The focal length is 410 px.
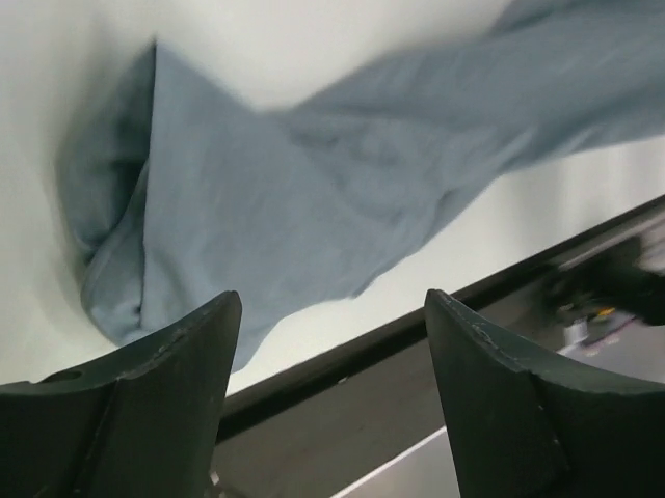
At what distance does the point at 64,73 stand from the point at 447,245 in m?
0.33

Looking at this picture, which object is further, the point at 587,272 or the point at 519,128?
the point at 587,272

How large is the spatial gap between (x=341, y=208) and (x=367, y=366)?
0.16m

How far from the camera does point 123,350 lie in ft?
0.30

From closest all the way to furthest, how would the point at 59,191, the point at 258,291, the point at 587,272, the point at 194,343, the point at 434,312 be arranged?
the point at 194,343 → the point at 434,312 → the point at 59,191 → the point at 258,291 → the point at 587,272

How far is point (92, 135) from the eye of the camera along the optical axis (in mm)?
240

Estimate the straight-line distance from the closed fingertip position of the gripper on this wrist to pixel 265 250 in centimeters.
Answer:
15.7

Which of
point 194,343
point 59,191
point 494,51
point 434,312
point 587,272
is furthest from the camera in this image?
point 587,272

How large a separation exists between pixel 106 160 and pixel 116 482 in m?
0.22

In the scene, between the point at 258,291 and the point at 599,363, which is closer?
the point at 258,291

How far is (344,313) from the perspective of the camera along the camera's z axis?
363 millimetres

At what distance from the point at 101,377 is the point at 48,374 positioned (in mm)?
251

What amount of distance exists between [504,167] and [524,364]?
35.9 centimetres

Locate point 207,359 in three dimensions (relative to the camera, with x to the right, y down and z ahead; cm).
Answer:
(-3.5, 2.9, 11.0)

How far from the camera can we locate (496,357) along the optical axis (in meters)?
0.09

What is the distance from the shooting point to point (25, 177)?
237 millimetres

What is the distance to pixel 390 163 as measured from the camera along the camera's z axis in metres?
0.33

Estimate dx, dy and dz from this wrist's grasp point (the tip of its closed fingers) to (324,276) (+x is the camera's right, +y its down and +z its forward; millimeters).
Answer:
(-7, 2, 182)

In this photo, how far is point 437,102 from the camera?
0.35 metres

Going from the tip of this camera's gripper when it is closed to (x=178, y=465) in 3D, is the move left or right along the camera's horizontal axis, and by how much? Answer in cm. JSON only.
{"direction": "left", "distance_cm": 3.4}

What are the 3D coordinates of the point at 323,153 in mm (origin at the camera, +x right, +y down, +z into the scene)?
(-10, -77, 315)

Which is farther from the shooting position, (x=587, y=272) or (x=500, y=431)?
(x=587, y=272)

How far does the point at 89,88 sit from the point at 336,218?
7.19 inches

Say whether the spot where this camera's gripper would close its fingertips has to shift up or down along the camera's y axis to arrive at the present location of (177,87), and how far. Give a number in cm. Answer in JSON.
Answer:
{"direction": "up", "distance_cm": 11.8}

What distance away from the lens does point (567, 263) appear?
1.643 ft

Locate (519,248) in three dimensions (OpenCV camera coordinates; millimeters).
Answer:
(205, -4, 454)

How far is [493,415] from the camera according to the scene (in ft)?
0.28
